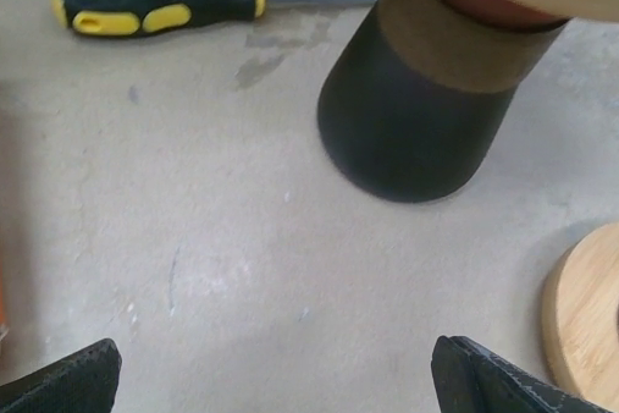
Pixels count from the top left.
can u tell if the yellow-handled screwdriver at pixel 112,4 is left or right of gripper
Left.

Report the distance the yellow-handled screwdriver at pixel 112,4 lies ahead of the fingertips along the gripper's heading.
6.8 inches.

